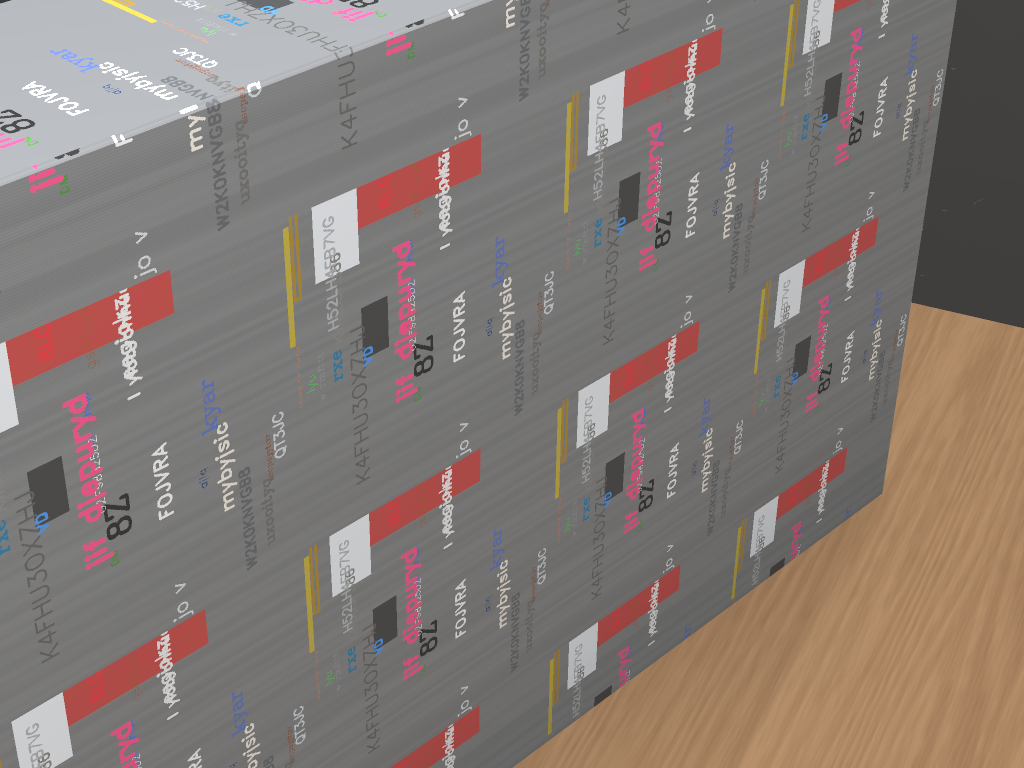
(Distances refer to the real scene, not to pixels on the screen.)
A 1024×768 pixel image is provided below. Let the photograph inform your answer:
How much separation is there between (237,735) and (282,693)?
12mm

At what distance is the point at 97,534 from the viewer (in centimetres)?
29.8

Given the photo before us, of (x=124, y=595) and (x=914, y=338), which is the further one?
(x=914, y=338)

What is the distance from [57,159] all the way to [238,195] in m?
0.035

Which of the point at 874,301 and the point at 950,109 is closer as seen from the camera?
the point at 874,301

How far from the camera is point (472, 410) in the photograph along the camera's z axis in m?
0.359

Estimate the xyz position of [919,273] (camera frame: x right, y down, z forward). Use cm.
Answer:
(19.1, -5.2, 87.3)

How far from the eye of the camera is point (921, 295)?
0.878 metres

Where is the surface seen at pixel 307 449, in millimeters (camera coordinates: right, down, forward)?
(-36, 12, 327)

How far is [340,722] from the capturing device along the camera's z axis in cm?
36.7

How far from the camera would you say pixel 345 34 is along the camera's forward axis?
0.301 m

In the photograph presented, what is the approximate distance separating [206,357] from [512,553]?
0.109 m

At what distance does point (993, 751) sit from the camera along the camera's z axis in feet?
1.415

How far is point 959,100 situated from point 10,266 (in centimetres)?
62.8

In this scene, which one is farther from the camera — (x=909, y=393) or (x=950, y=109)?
(x=950, y=109)

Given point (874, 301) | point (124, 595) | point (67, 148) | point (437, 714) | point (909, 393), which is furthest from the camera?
point (909, 393)

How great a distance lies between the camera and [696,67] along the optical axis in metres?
0.368

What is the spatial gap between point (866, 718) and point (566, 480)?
0.343 feet

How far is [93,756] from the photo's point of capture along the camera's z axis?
0.318 m

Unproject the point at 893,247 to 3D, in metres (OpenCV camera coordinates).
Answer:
(0.094, -0.034, 0.460)

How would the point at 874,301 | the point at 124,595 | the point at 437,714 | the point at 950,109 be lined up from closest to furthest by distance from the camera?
1. the point at 124,595
2. the point at 437,714
3. the point at 874,301
4. the point at 950,109

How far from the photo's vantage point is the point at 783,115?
0.399m

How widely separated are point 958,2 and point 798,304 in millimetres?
411
